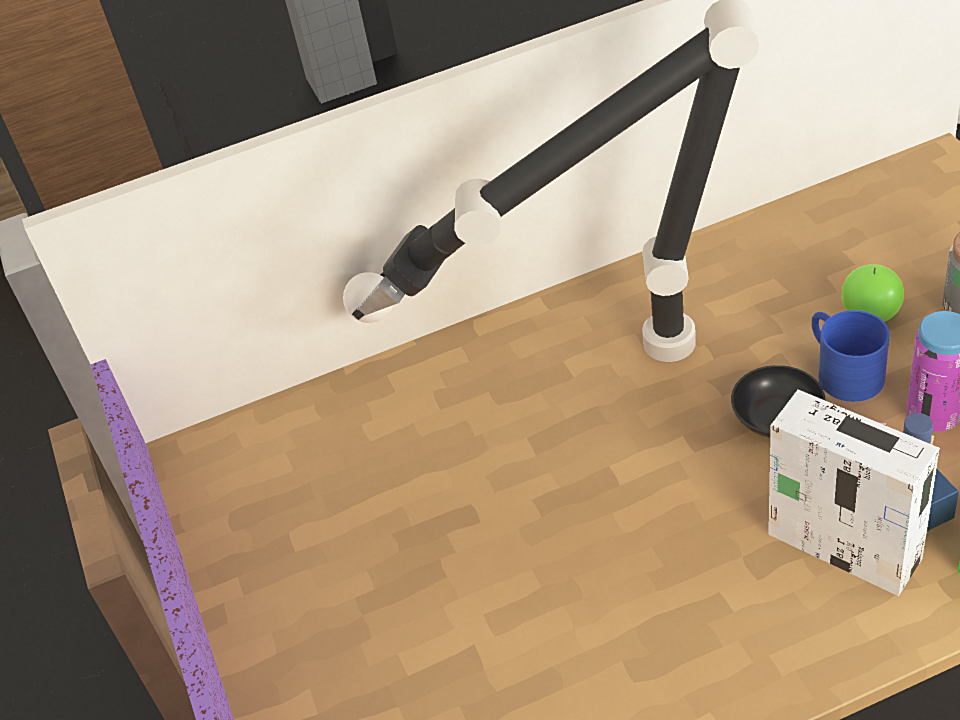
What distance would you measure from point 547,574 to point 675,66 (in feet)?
2.00

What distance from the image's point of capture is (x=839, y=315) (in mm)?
1791

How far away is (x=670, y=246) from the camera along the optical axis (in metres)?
1.75

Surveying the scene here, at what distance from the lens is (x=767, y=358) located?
186.4 centimetres

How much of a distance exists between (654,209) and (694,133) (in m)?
0.37

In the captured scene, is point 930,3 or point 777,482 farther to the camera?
point 930,3

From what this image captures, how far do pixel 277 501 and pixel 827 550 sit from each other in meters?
0.69

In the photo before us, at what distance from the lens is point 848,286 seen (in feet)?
6.08

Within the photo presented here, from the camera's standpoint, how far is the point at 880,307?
1833 millimetres

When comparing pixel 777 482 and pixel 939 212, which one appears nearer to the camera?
pixel 777 482

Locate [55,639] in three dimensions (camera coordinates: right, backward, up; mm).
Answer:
(-842, -2780, -554)

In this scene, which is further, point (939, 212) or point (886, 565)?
point (939, 212)

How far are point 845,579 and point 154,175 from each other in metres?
0.94

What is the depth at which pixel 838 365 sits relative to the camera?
1756mm

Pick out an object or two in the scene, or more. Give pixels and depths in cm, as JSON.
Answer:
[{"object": "box", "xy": [850, 490], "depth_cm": 151.4}, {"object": "mug", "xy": [852, 341], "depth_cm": 182.7}]

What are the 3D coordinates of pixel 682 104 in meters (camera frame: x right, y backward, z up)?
(0.273, -1.889, 0.344)

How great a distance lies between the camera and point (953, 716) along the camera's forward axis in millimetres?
2410

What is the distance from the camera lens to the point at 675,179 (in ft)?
5.54
